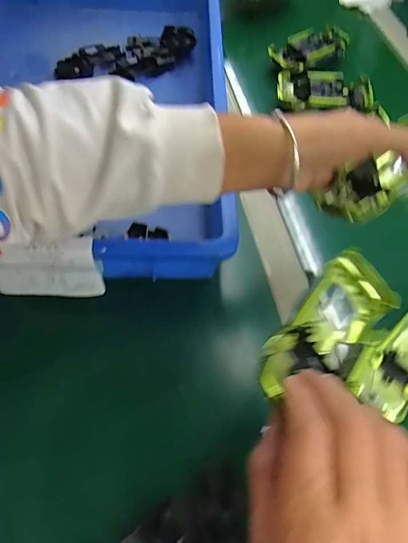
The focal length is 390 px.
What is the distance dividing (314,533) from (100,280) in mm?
262

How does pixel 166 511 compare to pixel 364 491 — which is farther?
pixel 166 511

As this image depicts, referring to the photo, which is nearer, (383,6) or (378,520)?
(378,520)

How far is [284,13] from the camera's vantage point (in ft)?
2.328

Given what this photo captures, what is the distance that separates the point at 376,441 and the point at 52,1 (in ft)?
2.511

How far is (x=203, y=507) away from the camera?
289 millimetres

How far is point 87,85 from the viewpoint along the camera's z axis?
249 millimetres

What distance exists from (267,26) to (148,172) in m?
0.622

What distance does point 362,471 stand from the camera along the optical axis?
0.532ft

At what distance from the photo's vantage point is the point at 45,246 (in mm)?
324

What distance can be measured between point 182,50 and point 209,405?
51.6 cm

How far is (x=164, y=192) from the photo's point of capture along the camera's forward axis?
0.906 feet

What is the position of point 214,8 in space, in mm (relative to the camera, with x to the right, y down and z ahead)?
(14, -360, 530)

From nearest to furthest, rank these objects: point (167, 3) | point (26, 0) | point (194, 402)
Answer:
point (194, 402) < point (26, 0) < point (167, 3)

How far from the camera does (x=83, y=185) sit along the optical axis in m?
0.246

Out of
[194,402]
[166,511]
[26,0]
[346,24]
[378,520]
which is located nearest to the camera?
[378,520]

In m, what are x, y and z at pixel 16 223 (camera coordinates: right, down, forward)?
(-0.125, -0.032, 0.259)

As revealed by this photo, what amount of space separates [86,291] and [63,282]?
0.022 metres

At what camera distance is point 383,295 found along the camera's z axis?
0.282 meters

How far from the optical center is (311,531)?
14.9 cm

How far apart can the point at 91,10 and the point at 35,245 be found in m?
0.532

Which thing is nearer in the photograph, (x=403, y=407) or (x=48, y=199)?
(x=48, y=199)

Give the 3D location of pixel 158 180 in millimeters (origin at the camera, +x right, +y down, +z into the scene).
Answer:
(-31, -62, 264)
